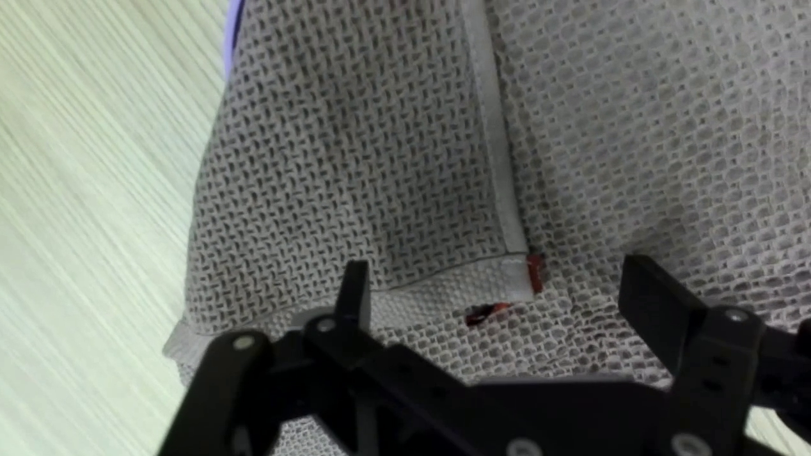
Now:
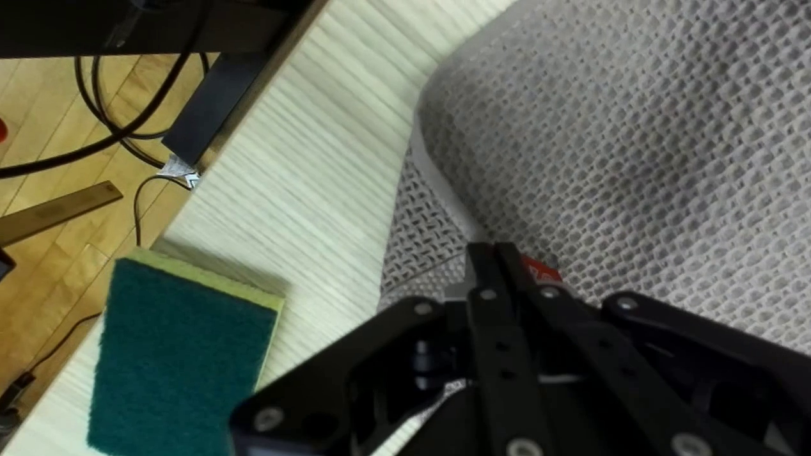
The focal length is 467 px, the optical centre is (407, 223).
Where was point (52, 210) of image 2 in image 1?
out of view
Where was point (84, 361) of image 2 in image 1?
out of view
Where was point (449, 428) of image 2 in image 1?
on the gripper
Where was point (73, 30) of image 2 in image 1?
out of view
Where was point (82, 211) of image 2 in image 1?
out of view
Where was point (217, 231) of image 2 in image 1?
out of view
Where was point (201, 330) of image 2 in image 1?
out of view
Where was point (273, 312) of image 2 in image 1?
out of view
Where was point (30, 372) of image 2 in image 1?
out of view
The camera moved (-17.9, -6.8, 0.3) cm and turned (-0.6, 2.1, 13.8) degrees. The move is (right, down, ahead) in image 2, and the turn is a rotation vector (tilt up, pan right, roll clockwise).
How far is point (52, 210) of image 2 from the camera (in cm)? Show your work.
Same point in image 1: out of view, so can't triangulate
Depth ≈ 33.1 cm
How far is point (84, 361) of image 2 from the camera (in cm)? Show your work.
Same point in image 1: out of view, so can't triangulate
Depth ≈ 23.5 cm
